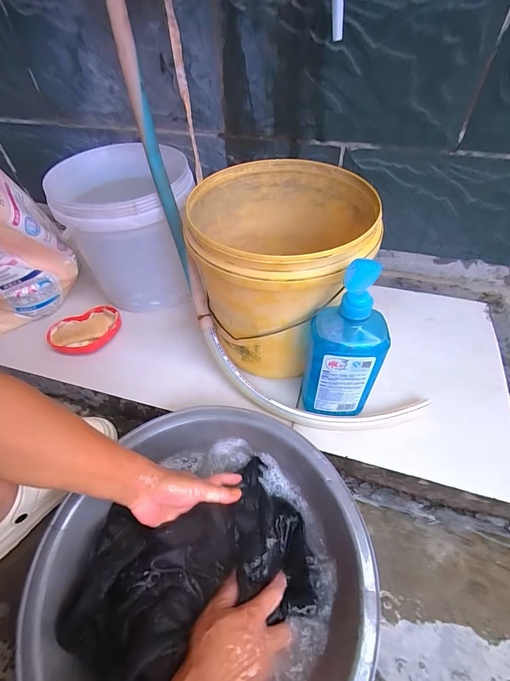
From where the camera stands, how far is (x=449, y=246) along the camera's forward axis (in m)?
0.62

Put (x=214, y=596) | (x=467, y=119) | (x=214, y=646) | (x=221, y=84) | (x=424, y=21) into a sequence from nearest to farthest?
1. (x=214, y=646)
2. (x=214, y=596)
3. (x=424, y=21)
4. (x=467, y=119)
5. (x=221, y=84)

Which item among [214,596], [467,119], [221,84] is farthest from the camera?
[221,84]

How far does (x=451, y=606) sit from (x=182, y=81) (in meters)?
0.81

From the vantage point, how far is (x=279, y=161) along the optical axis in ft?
1.63

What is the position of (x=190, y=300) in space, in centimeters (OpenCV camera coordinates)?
(-13.2, -8.1, 66.5)

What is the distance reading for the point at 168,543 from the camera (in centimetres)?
37.9

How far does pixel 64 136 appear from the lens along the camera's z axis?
0.68 meters

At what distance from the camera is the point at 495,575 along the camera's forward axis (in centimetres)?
41.3

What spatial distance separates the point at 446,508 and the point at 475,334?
0.31 m

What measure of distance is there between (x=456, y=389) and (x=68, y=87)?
2.842ft

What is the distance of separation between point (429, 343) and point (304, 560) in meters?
0.41

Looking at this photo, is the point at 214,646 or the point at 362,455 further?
the point at 362,455

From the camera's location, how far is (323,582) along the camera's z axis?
37.7 cm

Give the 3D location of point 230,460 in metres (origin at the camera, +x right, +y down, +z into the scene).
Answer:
(-0.037, 0.177, 0.481)

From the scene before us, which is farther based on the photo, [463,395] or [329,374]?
[463,395]

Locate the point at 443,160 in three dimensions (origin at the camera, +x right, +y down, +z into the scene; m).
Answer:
(0.305, -0.291, 0.527)

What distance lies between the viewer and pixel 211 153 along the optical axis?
62.1 cm

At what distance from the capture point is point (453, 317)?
2.020ft

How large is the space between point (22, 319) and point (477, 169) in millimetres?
847

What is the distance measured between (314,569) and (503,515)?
10.78 inches

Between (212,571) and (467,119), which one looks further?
(467,119)

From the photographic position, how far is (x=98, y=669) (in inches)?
12.53
